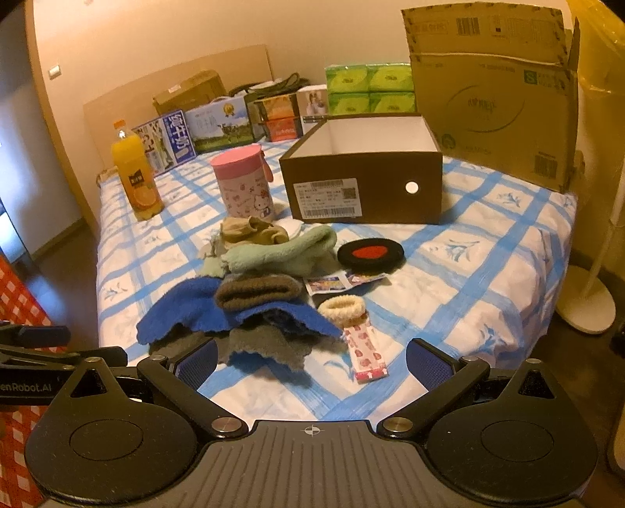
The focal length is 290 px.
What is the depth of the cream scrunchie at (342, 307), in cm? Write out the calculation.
Real size ≈ 4.6 cm
Edges: (323, 314), (365, 307)
Apparent size = √((365 - 323)² + (314 - 307)²) = 43 px
Depth = focal length × real size / apparent size = 290 × 4.6 / 43 = 31.0 cm
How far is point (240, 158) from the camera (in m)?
0.429
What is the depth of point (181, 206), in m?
0.672
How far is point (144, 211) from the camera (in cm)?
65.8
